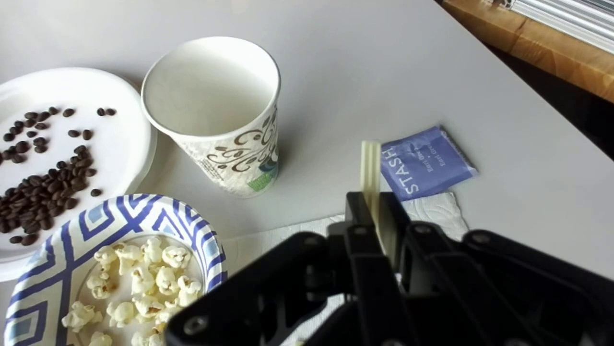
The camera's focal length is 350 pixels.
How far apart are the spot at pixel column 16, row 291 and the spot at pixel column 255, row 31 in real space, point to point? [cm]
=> Straight line: 33.2 cm.
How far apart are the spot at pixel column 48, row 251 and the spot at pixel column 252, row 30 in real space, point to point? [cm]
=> Straight line: 30.1 cm.
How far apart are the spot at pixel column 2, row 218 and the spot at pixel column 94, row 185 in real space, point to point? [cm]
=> Straight line: 7.5 cm.
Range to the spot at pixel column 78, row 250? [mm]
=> The depth is 275 mm.
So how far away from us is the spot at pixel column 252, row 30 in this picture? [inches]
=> Close to 16.3 in.
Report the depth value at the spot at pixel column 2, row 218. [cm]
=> About 30.4 cm.
